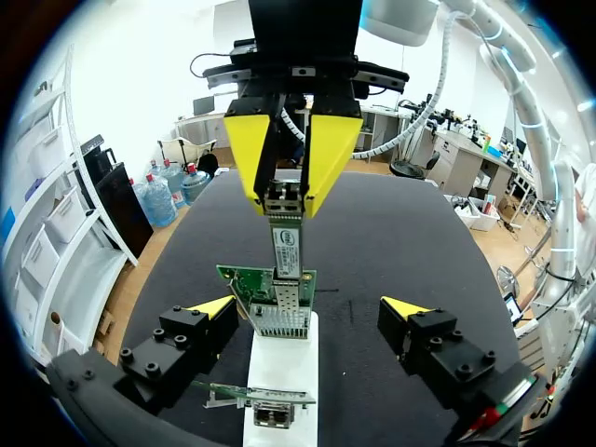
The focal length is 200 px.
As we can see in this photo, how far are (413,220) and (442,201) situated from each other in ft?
0.565

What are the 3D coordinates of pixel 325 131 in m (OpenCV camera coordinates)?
(0.010, -0.051, 0.096)

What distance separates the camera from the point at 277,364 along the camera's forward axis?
0.185 metres

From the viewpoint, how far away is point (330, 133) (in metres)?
0.096

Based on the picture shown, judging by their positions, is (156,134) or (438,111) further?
(156,134)

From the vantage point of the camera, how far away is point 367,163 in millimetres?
2482

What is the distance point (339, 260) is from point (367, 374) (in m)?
0.184

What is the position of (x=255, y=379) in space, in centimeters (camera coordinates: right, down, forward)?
(-5.9, 17.3, 16.8)

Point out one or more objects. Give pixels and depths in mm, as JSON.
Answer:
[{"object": "optical module", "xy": [286, 242], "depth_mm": 104}, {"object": "metal network port", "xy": [287, 295], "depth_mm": 130}]

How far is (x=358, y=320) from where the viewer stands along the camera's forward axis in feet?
0.773

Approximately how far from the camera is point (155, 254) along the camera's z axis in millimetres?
1211

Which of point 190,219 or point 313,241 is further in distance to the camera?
point 190,219

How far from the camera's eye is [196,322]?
0.061 metres

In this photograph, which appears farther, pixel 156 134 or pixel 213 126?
pixel 213 126

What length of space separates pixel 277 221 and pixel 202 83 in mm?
3382

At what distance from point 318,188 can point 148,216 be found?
1.912m

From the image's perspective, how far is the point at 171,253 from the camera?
0.306 m

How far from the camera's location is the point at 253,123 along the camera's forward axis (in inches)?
3.89
